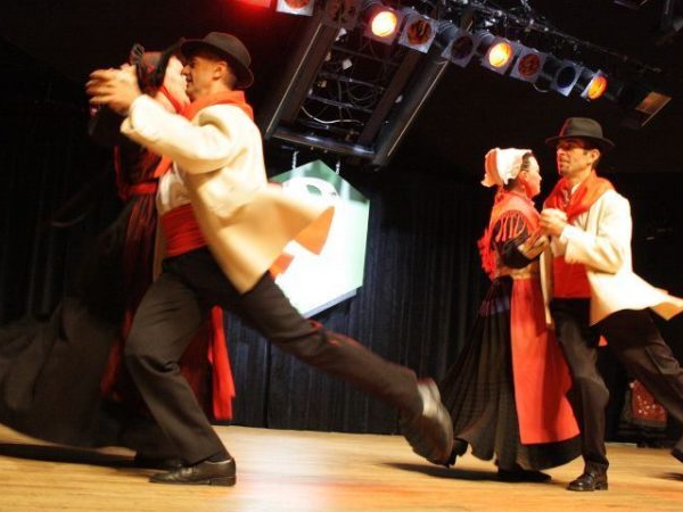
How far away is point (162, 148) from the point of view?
2.46m

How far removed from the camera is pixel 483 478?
3.83 m

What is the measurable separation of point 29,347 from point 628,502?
2.08 meters

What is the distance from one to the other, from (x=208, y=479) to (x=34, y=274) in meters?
4.94

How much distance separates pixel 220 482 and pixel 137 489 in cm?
29

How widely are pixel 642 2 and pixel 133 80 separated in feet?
14.1

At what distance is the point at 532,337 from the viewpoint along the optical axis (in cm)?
385

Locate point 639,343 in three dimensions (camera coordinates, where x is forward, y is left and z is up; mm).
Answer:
(3689, -1183, -346)

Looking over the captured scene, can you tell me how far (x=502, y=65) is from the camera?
6.44 meters

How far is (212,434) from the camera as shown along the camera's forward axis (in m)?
2.62

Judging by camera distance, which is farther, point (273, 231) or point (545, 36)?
point (545, 36)

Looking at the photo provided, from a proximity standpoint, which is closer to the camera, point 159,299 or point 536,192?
point 159,299

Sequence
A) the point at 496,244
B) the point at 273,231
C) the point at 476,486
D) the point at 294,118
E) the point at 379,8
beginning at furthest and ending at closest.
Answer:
the point at 294,118 → the point at 379,8 → the point at 496,244 → the point at 476,486 → the point at 273,231

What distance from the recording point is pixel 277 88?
22.1 feet

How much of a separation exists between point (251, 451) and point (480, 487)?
1.53m

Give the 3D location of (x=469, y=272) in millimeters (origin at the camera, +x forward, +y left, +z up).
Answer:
(9228, -1275, -164)

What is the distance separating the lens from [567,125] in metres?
3.84

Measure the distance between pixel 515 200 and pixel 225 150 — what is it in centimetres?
192

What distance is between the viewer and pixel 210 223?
101 inches

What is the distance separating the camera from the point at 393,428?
28.0 feet

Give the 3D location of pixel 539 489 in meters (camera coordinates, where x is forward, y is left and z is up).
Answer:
(3.42, -0.73, -0.86)

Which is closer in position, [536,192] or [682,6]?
[536,192]

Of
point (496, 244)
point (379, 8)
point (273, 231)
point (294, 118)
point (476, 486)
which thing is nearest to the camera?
point (273, 231)
